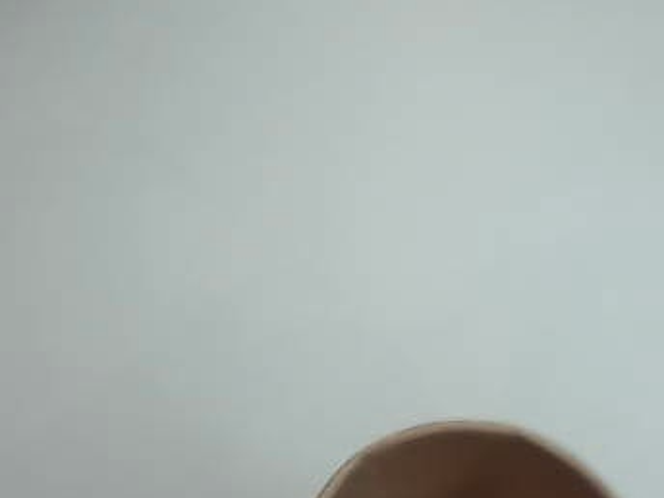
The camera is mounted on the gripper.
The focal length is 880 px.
Along the viewing direction, how far away is pixel (37, 192), in cm? Round it. Answer: 43 cm
Of pixel (76, 170) and pixel (525, 358), which is a longer way from the camera? Answer: Pixel (76, 170)
Give me the range from the camera to pixel (348, 342). Answer in cm. Round it. Answer: 32 cm
